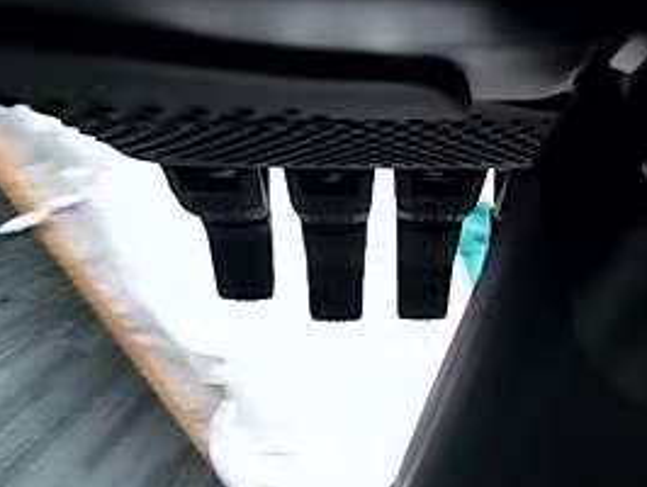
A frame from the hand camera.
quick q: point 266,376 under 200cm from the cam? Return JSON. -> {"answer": true}
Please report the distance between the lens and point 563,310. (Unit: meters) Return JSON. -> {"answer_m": 0.059}
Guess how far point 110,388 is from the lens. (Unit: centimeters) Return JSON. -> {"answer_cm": 119.8}
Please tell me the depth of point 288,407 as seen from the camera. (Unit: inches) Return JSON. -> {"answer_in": 30.2}
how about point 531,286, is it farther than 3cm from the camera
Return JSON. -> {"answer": true}
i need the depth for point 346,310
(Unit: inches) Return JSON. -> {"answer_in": 7.6}
